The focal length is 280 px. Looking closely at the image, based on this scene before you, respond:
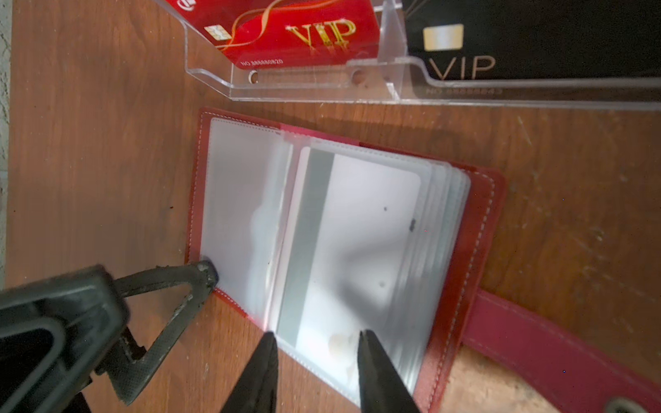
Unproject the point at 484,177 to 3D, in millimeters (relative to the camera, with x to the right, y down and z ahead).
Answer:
(56, -10, 105)

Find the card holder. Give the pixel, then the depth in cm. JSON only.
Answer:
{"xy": [489, 212], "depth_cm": 10.5}

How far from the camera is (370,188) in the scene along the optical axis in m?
0.109

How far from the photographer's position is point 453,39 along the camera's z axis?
0.087 meters

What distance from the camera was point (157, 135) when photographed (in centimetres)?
19.5

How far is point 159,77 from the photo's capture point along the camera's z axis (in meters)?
0.190

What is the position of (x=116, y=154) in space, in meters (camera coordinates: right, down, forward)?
(-0.178, -0.040, 0.221)

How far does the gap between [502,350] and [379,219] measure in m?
0.062

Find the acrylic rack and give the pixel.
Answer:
(212, 75)

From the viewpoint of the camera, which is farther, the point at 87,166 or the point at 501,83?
the point at 87,166

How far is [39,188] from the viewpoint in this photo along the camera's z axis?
29.6 centimetres

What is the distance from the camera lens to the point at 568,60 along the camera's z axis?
83 mm

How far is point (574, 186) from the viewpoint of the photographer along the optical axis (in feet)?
0.319

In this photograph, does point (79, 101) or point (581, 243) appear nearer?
point (581, 243)

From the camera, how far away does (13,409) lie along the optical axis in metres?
0.064

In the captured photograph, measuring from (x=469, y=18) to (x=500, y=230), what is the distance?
0.229 ft

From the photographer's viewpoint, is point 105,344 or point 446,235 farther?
point 446,235

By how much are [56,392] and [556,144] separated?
0.525ft

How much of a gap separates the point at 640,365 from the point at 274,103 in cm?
17.0
